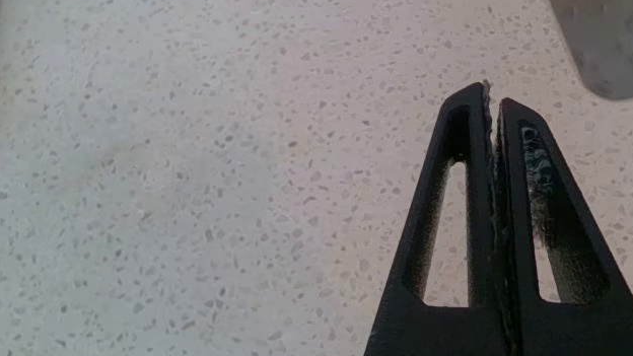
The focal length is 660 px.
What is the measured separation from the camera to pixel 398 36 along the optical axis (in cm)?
32.4

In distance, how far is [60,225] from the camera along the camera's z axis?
31.5 cm

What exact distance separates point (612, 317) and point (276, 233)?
8.59 inches

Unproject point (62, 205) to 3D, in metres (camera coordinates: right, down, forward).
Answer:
(-0.112, 0.012, 0.319)

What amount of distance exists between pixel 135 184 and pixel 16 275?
0.199ft

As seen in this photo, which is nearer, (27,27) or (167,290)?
(167,290)

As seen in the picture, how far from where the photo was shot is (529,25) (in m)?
0.313

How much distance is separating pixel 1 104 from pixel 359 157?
0.181m

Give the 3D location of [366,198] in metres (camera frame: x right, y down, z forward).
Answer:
(0.023, 0.009, 0.291)

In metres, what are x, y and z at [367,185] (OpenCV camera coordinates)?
(0.023, 0.003, 0.294)

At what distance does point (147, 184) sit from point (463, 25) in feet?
0.550

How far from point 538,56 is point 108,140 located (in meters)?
0.208

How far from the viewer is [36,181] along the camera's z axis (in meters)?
0.327

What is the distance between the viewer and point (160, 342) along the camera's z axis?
0.927 ft

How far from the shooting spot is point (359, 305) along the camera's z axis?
27.2cm

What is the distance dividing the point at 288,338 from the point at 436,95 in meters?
0.127

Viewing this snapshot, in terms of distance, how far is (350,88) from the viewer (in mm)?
316

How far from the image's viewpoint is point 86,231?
1.019 ft

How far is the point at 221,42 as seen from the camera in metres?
0.341
